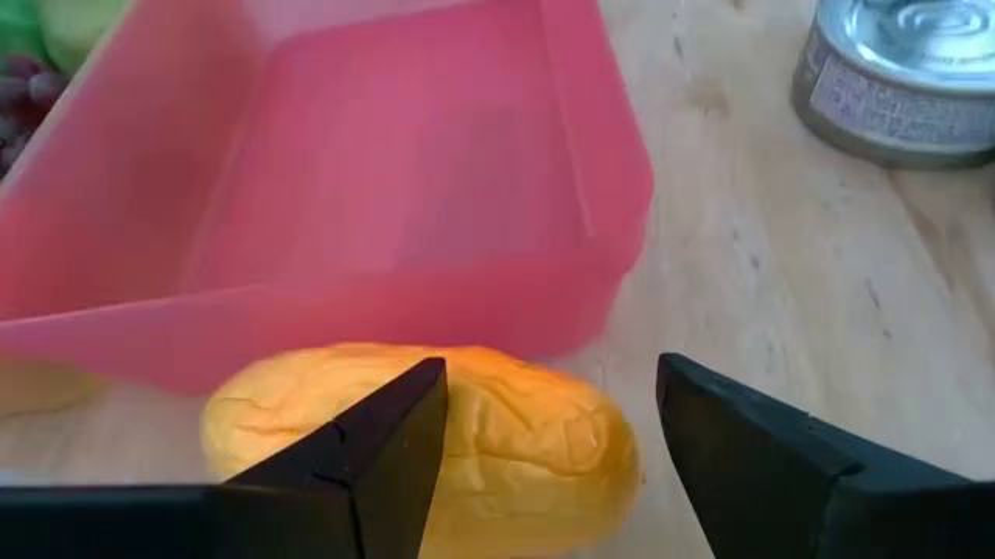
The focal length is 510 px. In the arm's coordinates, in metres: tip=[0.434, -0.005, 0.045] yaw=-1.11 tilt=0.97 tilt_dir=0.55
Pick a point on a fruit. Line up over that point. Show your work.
Fruit: at (498, 451)
Going straight down, the gripper lands at: (548, 372)
Offset right in the picture ≈ -0.010 m
Offset up in the picture ≈ -0.018 m
Picture right, in the arm's axes = (cos(yaw), sin(yaw)) = (cos(-1.11), sin(-1.11)) = (0.445, -0.896)
Picture up, in the arm's axes = (-sin(yaw), cos(yaw)) = (0.896, 0.445)
Move = offset right × picture right + offset up × picture up = -0.010 × (0.445, -0.896) + (-0.018) × (0.896, 0.445) = (-0.021, 0.001) m
Goal = tip + move = (0.434, -0.005) + (-0.021, 0.001) = (0.413, -0.004) m
Distance to move = √((-0.021)² + 0.001²) = 0.021 m
Already lined up (within 0.02 m)? 0.021 ≥ 0.02, so no
